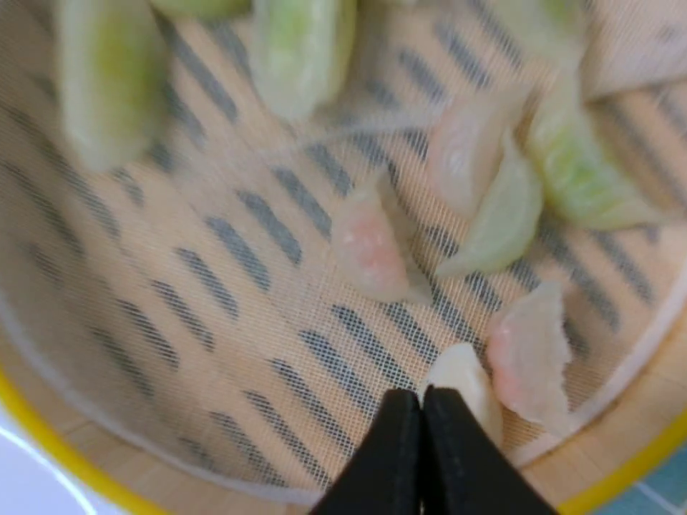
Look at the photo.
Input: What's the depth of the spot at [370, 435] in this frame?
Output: 9.5 cm
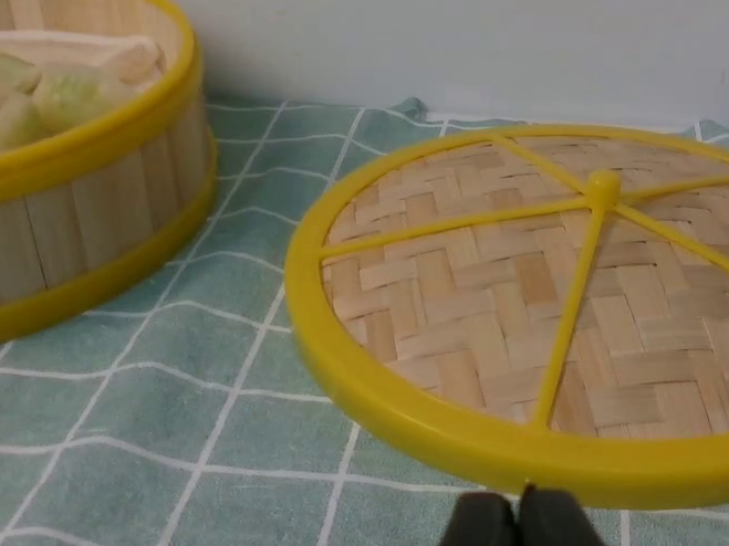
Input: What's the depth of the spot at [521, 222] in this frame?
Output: 39.5 cm
